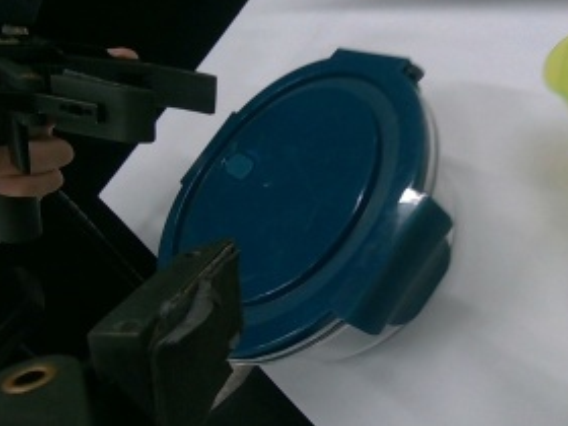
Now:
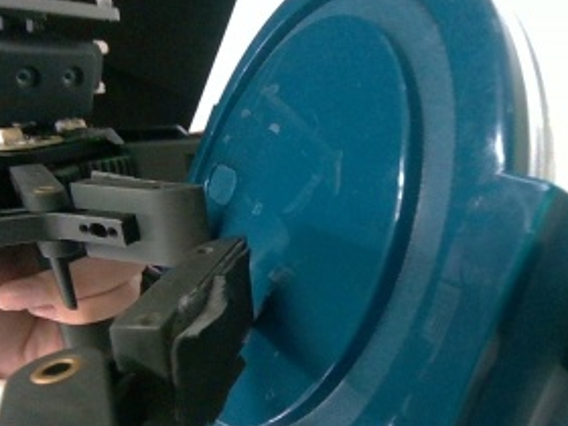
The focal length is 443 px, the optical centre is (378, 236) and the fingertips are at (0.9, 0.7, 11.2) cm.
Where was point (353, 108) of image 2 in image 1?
[344, 144]
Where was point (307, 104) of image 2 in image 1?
[313, 135]
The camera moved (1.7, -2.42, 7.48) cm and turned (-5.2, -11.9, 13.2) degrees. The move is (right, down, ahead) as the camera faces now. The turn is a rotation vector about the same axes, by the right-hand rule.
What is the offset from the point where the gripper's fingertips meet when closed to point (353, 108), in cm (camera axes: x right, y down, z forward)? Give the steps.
Match in image 1: (344, 144)
Lens distortion: small
Without the rotation = (344, 144) rotated by (5.2, 11.9, -13.2) degrees = (410, 101)
Parallax in x = 410 - 353 = 57 px
Pixels from centre = 410 - 378 = 32 px
Depth = (focal length · move right - pixels from centre · move ahead) / parallax = (443 · 1.7 - 32 · 7.48) / 57 = (753.1 - 239.36) / 57 = 513.74 / 57 = 9.0 cm
Right of the camera = (x - centre x) · depth / focal length = (353 - 378) · 9.0 / 443 = -0.5 cm
Down from the camera = (y - centre y) · depth / focal length = (108 - 236) · 9.0 / 443 = -2.6 cm
From the fingertips = (right, down, depth) - fingertips = (-0.5, -2.6, 9.0) - (0.9, 0.7, 11.2) = (-1.4, -3.3, -2.2) cm
If I closed now, would that point be between the fingertips? no
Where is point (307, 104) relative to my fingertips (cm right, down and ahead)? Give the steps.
Match in image 1: (313, 135)
Lens distortion: small
Without the rotation = (313, 135) rotated by (5.2, 11.9, -13.2) degrees = (378, 101)
Parallax in x = 378 - 307 = 71 px
Pixels from centre = 378 - 378 = 0 px
Depth = (focal length · move right - pixels from centre · move ahead) / parallax = (443 · 1.7 - 0 · 7.48) / 71 = (753.1 - 0) / 71 = 753.1 / 71 = 10.6 cm
Right of the camera = (x - centre x) · depth / focal length = (307 - 378) · 10.6 / 443 = -1.7 cm
Down from the camera = (y - centre y) · depth / focal length = (104 - 236) · 10.6 / 443 = -3.2 cm
From the fingertips = (right, down, depth) - fingertips = (-1.7, -3.2, 10.6) - (0.9, 0.7, 11.2) = (-2.6, -3.9, -0.6) cm
If I closed now, would that point be between the fingertips? no
